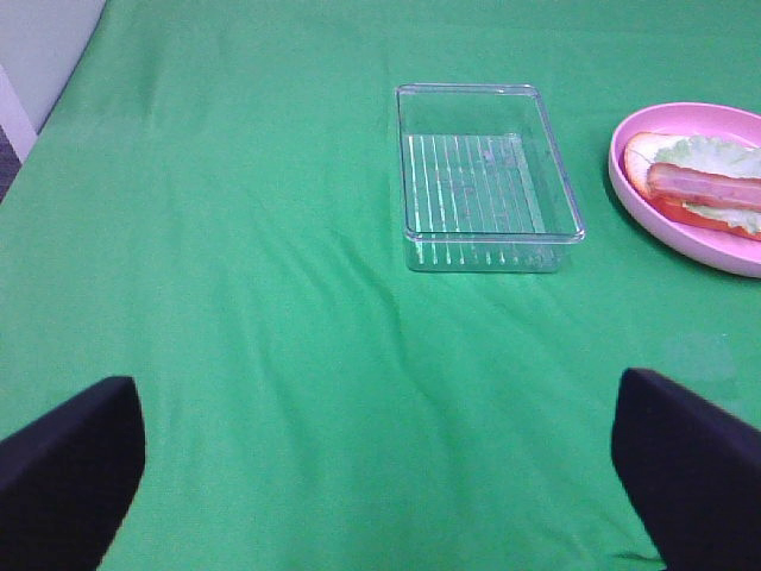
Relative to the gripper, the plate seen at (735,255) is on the right.
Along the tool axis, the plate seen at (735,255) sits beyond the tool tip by 32.1 centimeters.
